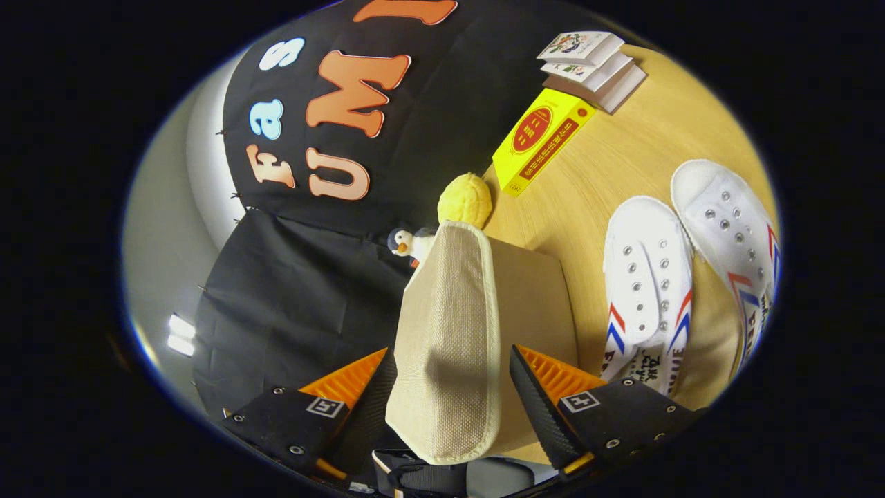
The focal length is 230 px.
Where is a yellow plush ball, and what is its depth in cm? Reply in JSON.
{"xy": [465, 199], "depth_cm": 50.9}
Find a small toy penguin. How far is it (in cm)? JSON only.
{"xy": [406, 244], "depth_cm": 74.6}
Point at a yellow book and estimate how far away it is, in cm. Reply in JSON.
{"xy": [557, 115], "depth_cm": 30.2}
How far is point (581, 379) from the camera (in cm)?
8.6
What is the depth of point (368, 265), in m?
1.207
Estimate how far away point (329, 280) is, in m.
1.111
